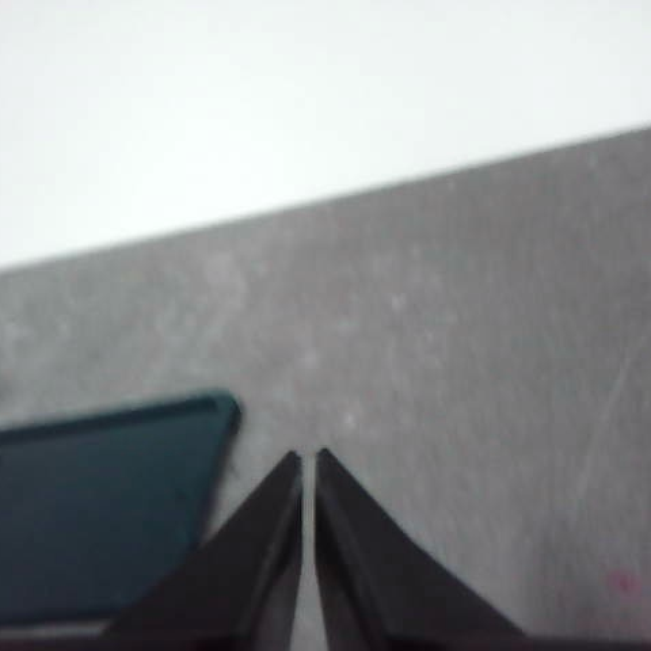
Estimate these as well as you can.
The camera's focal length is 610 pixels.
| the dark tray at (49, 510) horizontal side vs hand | Left. |
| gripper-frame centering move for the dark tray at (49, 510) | Left 0.154 m, down 0.166 m. |
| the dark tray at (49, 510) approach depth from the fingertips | 0.200 m. |
